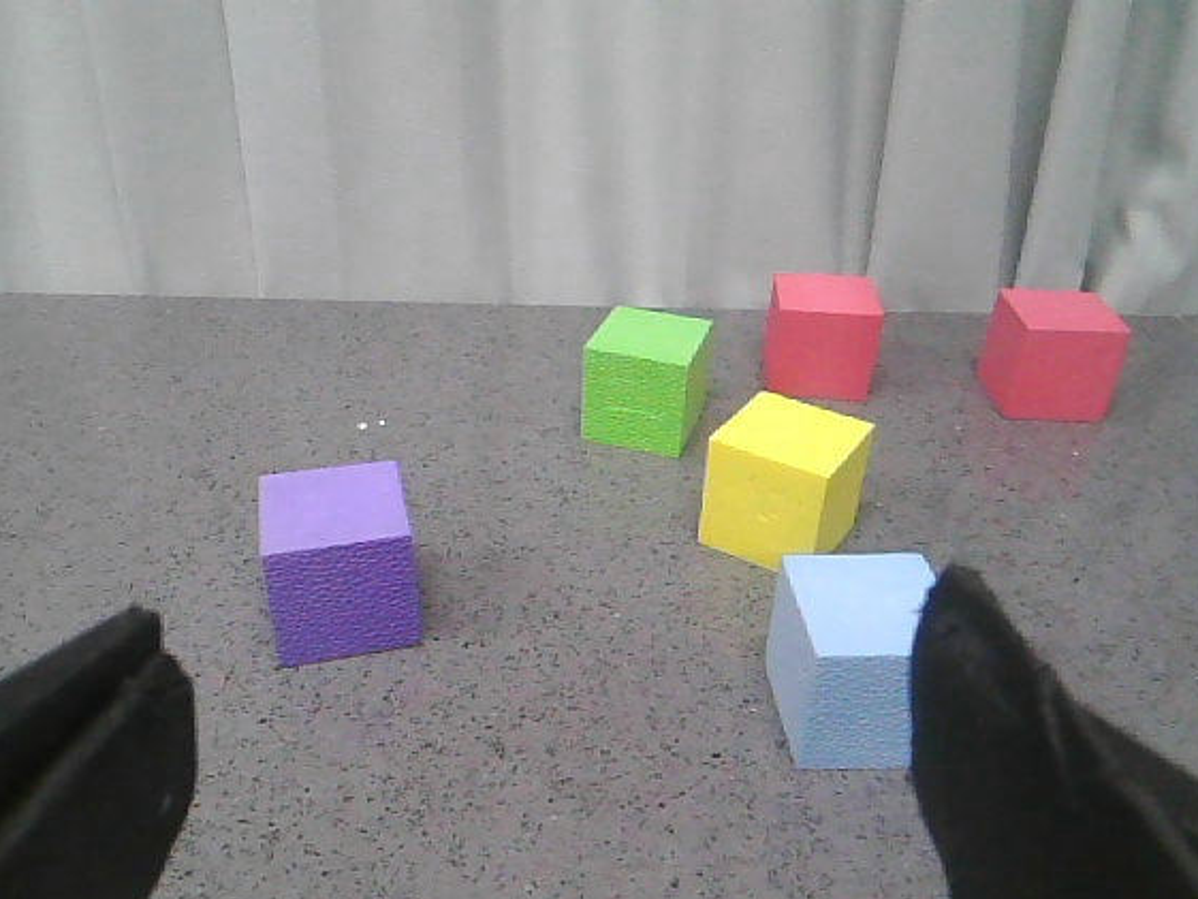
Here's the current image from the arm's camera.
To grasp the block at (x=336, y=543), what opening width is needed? 2.3 inches
